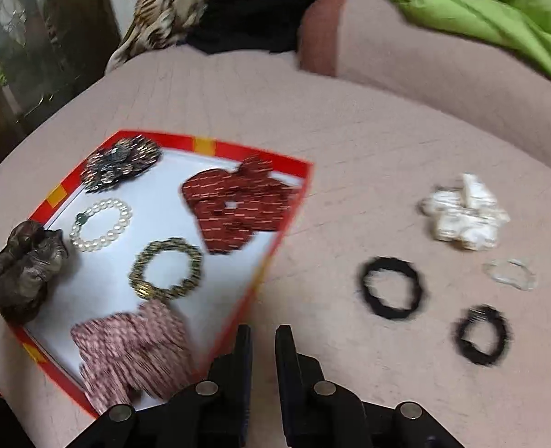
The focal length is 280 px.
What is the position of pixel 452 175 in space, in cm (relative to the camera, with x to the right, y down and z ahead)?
(22.3, -6.8, 30.2)

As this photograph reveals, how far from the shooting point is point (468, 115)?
1.407 ft

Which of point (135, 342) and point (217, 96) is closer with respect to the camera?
point (135, 342)

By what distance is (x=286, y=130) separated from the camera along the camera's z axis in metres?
0.355

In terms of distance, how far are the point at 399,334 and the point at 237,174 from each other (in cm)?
19.0

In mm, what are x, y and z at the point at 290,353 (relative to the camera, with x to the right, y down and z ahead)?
(5, 44, 88)

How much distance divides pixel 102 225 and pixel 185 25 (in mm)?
699

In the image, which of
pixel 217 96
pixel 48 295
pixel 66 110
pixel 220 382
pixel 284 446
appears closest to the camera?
pixel 220 382

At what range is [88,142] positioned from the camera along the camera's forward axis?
1.243 feet

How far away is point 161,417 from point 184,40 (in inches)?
34.79

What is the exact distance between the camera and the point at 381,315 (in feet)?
0.638

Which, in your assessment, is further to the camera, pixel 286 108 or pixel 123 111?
pixel 123 111

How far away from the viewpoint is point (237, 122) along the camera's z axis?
1.220ft

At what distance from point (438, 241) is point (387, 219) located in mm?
56

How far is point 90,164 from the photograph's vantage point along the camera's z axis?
0.869ft

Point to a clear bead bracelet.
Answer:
(510, 274)

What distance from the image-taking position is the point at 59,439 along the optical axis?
12.0cm

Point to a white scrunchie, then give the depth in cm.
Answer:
[464,214], 22.5 cm

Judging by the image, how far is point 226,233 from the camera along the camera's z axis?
8.44 inches
